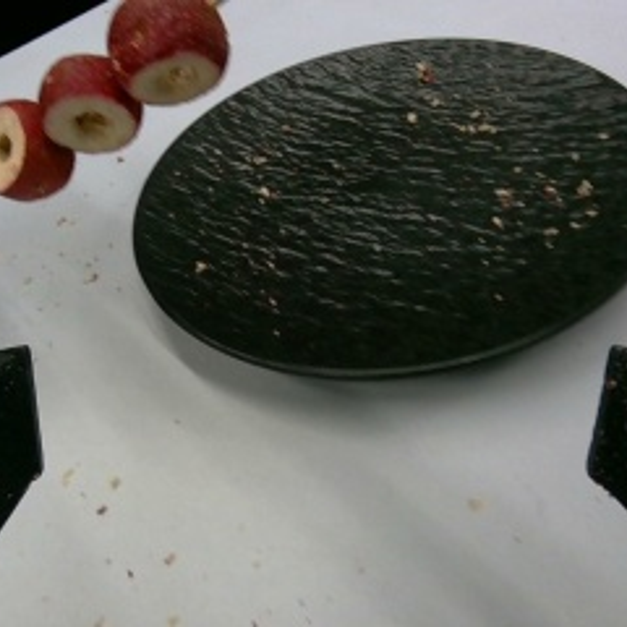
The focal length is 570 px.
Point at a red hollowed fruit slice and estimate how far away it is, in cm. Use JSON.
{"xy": [165, 32], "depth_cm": 13.6}
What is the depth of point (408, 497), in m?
0.164
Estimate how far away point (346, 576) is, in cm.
15.5
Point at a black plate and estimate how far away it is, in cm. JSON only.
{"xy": [408, 205], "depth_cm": 23.1}
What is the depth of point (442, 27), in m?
0.338
